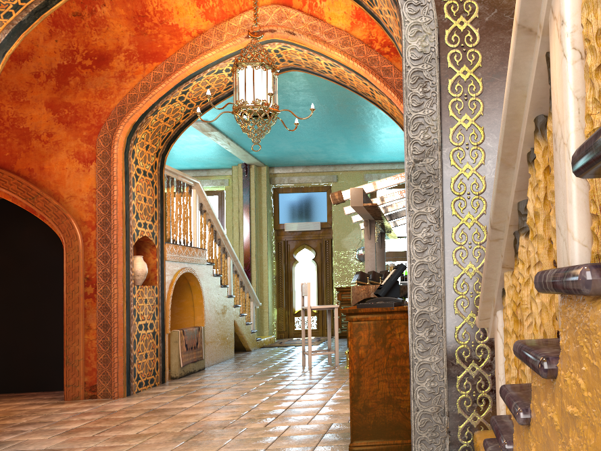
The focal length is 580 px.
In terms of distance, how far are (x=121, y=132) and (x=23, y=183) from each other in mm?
1303

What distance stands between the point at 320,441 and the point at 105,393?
399cm

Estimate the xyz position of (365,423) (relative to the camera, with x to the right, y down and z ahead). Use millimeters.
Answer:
(451, 1360, 3905)

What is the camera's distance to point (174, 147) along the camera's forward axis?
45.0 feet

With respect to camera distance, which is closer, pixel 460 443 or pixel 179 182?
pixel 460 443

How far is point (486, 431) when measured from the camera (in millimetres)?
3617

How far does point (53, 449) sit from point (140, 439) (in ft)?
2.06

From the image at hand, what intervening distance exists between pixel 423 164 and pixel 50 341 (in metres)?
6.66

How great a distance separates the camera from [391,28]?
194 inches

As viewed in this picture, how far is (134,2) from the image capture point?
7866 millimetres

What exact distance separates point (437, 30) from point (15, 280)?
23.3 feet

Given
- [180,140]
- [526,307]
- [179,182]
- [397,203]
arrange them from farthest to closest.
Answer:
[180,140] → [397,203] → [179,182] → [526,307]

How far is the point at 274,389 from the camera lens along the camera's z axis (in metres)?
7.27

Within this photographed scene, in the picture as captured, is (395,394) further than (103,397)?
No

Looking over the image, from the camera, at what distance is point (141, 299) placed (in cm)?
818

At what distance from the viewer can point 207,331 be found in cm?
1028

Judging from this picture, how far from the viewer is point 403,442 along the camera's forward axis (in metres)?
3.83

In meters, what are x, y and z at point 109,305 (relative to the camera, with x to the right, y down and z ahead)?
(-2.21, 0.98, 7.74)

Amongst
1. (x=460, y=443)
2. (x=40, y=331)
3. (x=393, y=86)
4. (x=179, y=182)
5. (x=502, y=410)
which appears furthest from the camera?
(x=179, y=182)

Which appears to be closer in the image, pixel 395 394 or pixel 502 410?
pixel 502 410

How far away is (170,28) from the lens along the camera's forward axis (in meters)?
7.92

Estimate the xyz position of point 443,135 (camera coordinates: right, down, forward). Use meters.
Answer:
(0.96, -0.63, 3.92)

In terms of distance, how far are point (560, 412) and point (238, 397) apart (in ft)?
20.1
